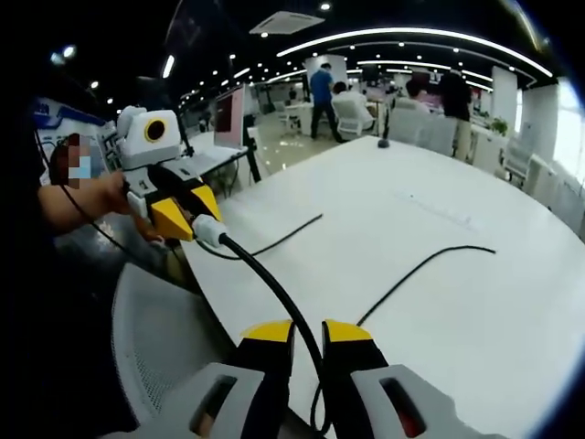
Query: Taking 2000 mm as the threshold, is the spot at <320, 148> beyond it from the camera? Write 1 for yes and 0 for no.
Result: 1
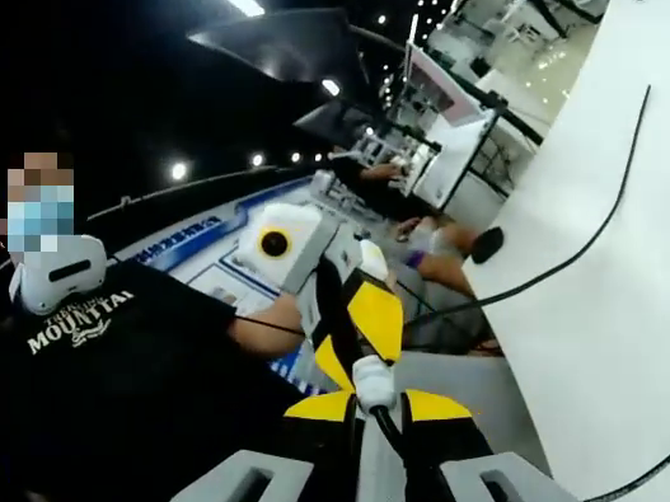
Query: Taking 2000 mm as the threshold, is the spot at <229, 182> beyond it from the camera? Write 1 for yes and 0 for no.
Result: 1
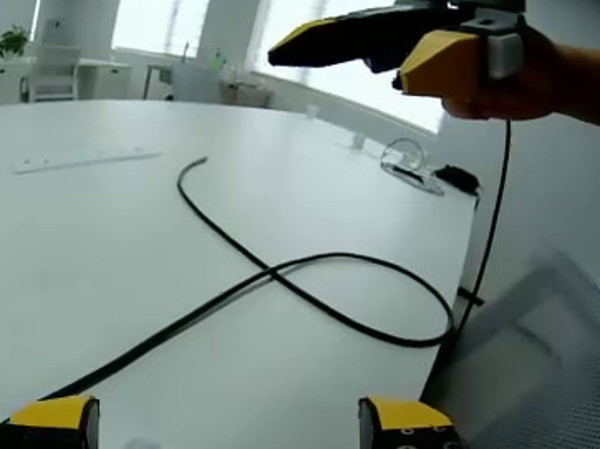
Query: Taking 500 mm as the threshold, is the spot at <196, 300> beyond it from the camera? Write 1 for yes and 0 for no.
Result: 0
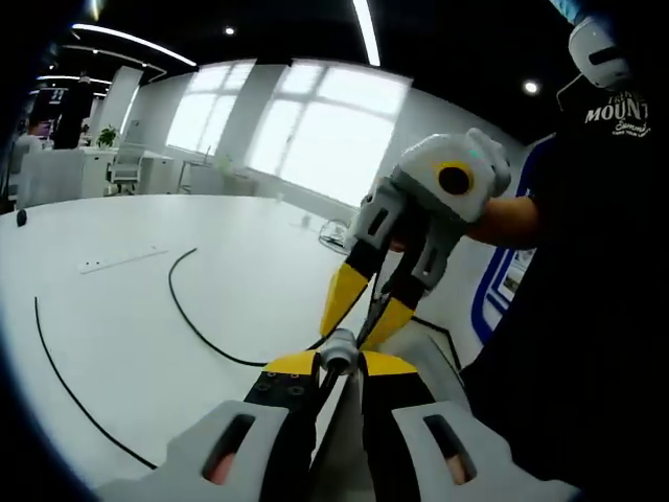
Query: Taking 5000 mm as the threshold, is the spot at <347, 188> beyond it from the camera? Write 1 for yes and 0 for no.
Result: 0
